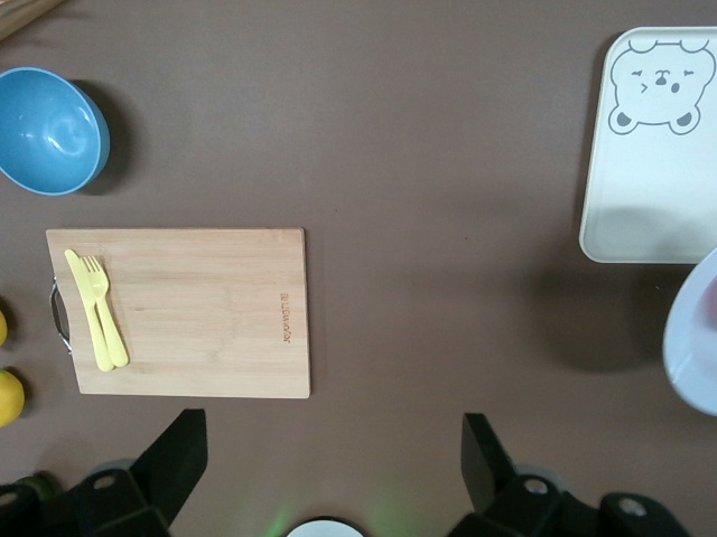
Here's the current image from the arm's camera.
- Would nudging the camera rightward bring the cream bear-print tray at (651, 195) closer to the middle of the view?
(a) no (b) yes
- b
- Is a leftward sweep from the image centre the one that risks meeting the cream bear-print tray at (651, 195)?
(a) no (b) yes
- a
